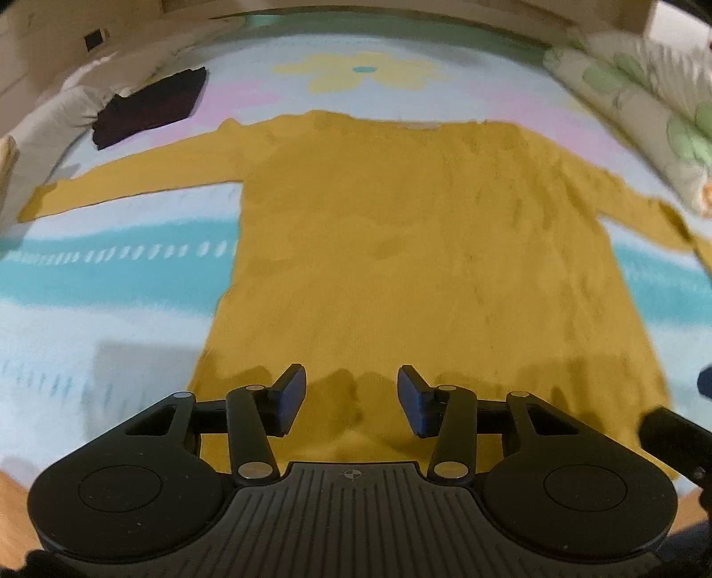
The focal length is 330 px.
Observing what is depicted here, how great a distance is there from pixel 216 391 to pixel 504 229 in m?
0.245

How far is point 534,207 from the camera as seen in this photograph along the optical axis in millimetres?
272

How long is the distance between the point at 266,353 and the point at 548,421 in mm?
154

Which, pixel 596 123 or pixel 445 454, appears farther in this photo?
pixel 596 123

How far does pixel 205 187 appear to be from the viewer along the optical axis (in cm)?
26.6

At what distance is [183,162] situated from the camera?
28.0cm

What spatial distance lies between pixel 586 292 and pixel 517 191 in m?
0.117

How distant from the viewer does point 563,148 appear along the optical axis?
1.116ft

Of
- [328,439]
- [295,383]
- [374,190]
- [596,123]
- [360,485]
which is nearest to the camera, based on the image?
[360,485]

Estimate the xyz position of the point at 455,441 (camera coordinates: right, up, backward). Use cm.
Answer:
(2.4, -3.2, -7.6)

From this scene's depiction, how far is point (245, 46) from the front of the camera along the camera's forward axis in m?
0.464

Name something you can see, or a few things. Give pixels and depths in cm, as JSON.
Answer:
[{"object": "pastel sheet", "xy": [110, 276], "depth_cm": 21.5}, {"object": "mustard-yellow long-sleeved sweater", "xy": [422, 248], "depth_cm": 23.5}, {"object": "folded dark garment", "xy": [151, 106], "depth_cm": 33.7}]

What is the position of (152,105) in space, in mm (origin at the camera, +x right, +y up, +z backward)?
(-295, 295, -339)

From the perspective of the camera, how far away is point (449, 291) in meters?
0.219

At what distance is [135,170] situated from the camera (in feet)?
0.906

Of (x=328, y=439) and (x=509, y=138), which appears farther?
(x=509, y=138)

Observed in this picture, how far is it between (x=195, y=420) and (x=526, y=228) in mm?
277

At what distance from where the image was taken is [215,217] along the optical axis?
25.1 centimetres
